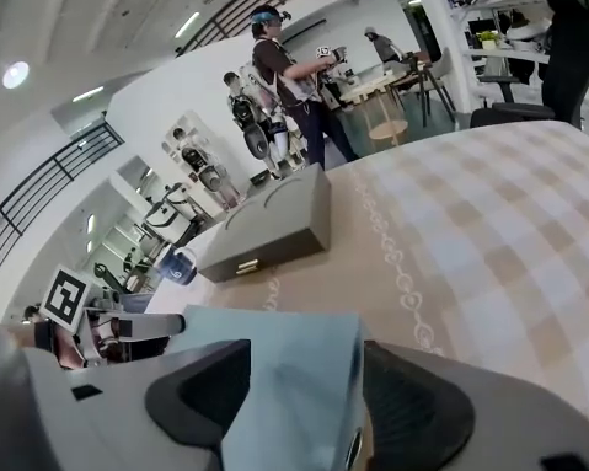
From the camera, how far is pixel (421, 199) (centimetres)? 20 cm
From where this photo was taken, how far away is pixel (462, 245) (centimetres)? 14 cm
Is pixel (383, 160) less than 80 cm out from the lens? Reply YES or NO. YES
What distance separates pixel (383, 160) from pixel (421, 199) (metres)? 0.15 m
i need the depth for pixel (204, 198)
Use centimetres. 364 cm
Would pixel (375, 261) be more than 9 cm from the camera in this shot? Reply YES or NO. YES
